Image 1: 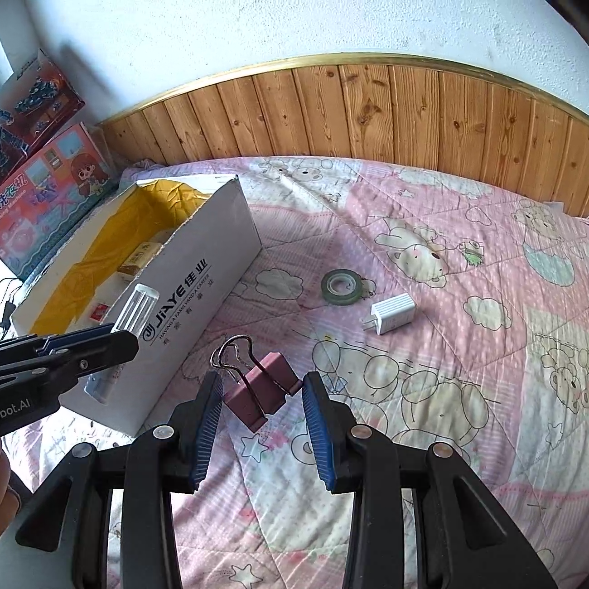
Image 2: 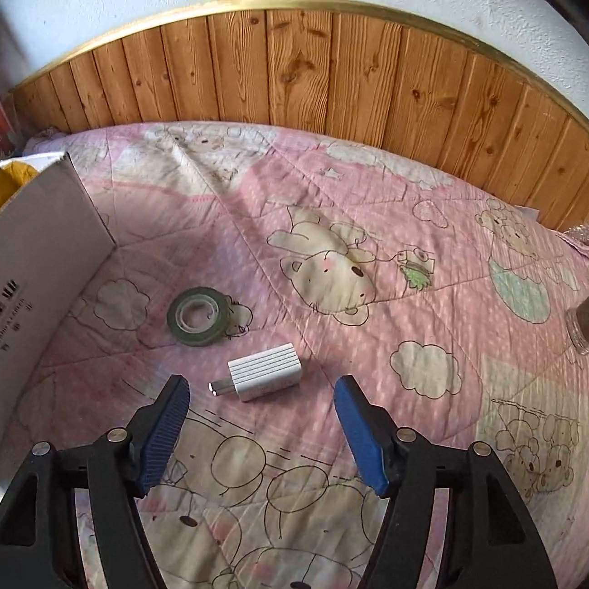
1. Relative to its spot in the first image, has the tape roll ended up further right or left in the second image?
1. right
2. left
2. left
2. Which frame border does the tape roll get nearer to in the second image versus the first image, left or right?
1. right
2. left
2. left
